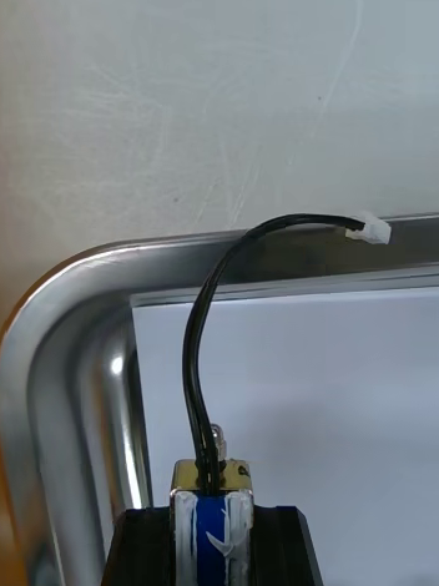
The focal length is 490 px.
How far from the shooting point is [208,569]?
9.3cm

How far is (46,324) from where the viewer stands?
116mm

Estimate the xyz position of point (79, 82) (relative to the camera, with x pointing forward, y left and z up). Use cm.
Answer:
(13.6, 3.9, 5.9)

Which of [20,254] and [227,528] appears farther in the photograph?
[20,254]

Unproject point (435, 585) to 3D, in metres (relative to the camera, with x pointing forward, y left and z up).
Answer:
(0.160, -0.071, -0.096)

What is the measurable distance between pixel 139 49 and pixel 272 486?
135mm

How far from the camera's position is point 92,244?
0.144 meters

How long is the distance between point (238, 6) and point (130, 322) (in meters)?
0.092

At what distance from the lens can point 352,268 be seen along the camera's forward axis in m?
0.113

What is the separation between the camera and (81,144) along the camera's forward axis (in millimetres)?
139

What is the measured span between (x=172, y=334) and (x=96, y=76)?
0.076 m

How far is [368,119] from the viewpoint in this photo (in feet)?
0.449

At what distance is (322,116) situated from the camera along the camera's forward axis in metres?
0.137

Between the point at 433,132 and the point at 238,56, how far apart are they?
58 millimetres

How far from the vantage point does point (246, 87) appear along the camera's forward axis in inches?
5.35

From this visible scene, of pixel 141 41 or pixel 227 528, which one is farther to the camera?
pixel 141 41

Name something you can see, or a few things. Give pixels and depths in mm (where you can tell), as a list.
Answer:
- metal tray [51,317]: 116 mm
- black cable [192,344]
